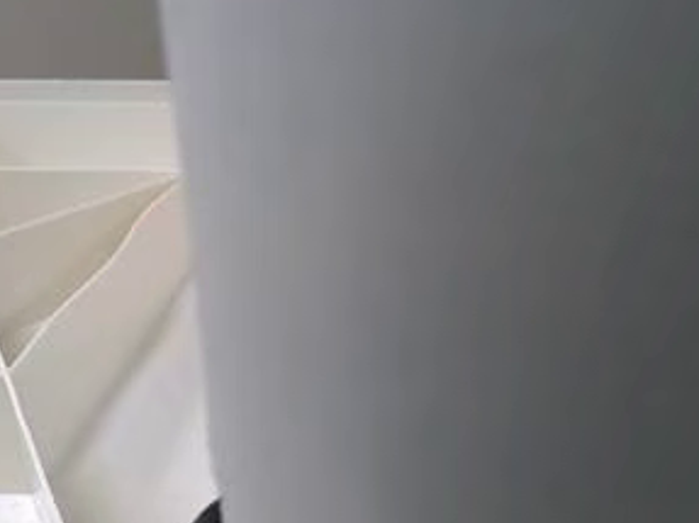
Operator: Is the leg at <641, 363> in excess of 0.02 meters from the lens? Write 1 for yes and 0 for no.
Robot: 1
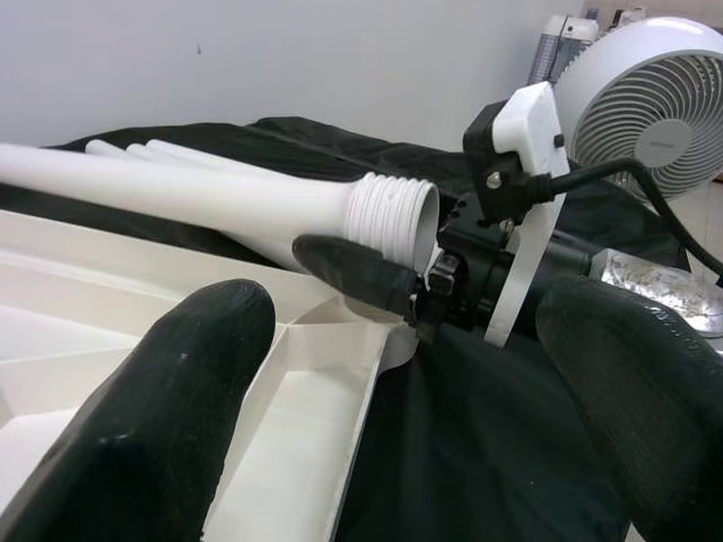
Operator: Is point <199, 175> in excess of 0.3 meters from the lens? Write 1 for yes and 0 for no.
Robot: 0
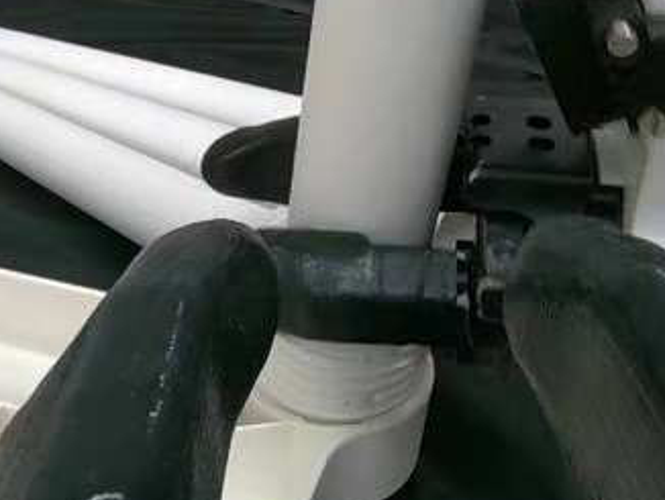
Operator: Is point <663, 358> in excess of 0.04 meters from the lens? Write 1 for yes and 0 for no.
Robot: 1
